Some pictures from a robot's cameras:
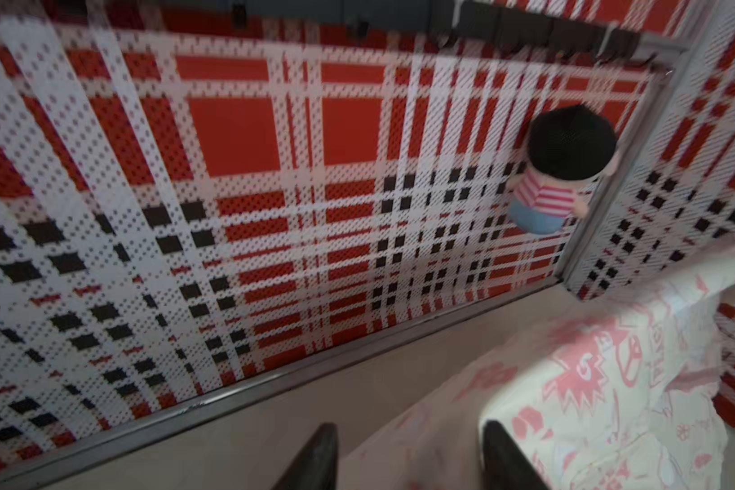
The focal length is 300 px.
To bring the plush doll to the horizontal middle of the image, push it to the left.
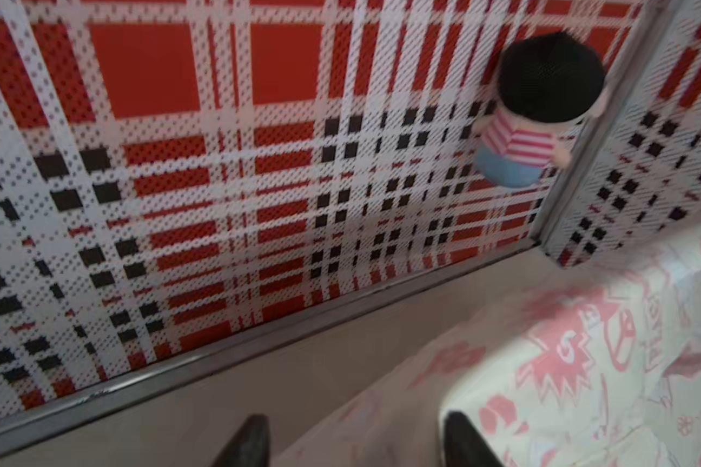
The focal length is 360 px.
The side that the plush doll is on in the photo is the right.
